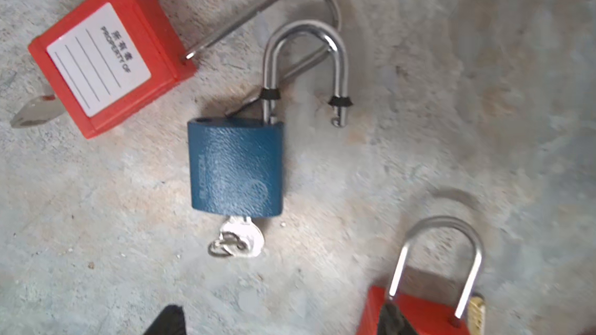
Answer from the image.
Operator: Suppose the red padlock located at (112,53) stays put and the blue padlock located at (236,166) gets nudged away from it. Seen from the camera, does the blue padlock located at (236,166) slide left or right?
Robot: right
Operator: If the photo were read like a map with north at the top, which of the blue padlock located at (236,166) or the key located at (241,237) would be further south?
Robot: the key
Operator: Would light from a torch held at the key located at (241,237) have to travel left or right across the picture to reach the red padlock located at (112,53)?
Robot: left
